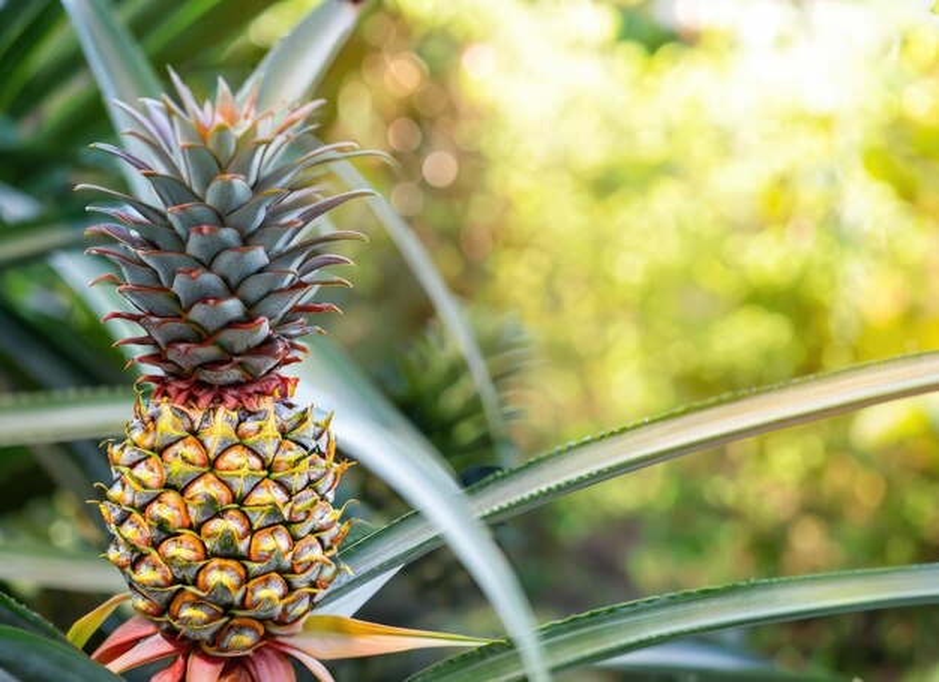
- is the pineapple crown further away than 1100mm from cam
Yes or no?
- no
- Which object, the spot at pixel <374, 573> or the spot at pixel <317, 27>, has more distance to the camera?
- the spot at pixel <317, 27>
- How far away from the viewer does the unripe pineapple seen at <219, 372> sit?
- 660mm
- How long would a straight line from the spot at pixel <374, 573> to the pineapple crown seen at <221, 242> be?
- 175mm
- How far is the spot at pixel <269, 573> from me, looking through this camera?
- 650mm
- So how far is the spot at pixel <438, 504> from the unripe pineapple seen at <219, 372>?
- 129mm
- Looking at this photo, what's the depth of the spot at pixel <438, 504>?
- 608mm
